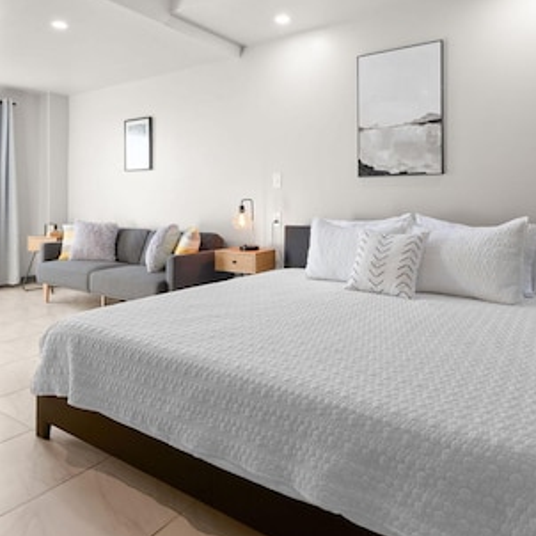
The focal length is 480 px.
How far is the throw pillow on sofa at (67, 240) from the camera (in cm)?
493.0
